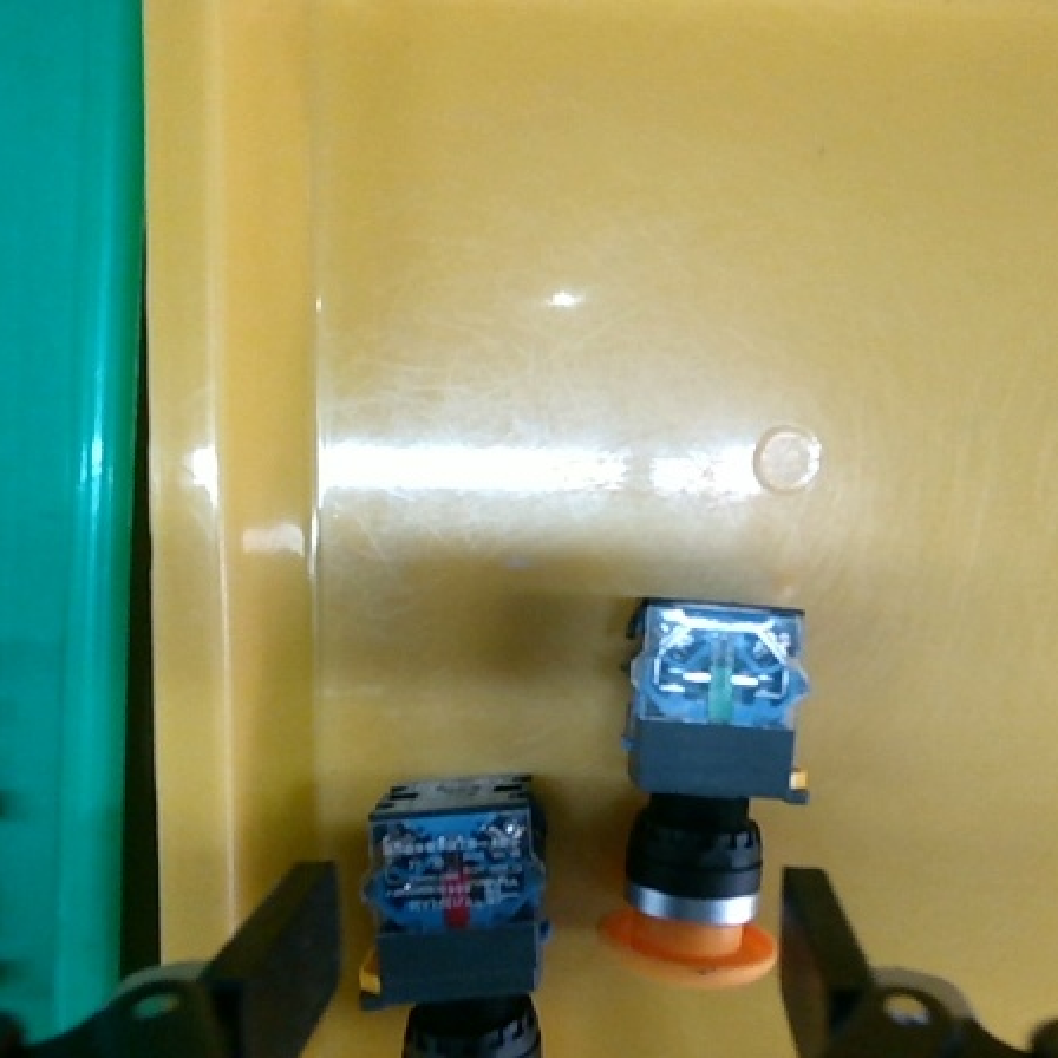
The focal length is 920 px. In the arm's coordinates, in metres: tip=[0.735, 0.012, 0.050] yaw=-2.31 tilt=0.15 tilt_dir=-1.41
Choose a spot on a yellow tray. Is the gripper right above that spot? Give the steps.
Yellow tray: pixel (929, 324)
Going straight down, the gripper lands at: (559, 828)
Error right in the image ≈ 0.088 m
Error up in the image ≈ 0.117 m
Image right, in the arm's axes = (cos(yaw), sin(yaw)) = (cos(-2.31), sin(-2.31)) = (-0.674, -0.739)
Image up, in the arm's axes = (-sin(yaw), cos(yaw)) = (0.739, -0.674)
Move = error right * image right + error up * image up = 0.088 * (-0.674, -0.739) + 0.117 * (0.739, -0.674) = (0.027, -0.144) m
Target = tip + move = (0.735, 0.012) + (0.027, -0.144) = (0.762, -0.132) m
Distance to move = sqrt(0.027^2 + (-0.144)^2) = 0.147 m
Lined up (within 0.02 m)? 0.147 >= 0.02, so no
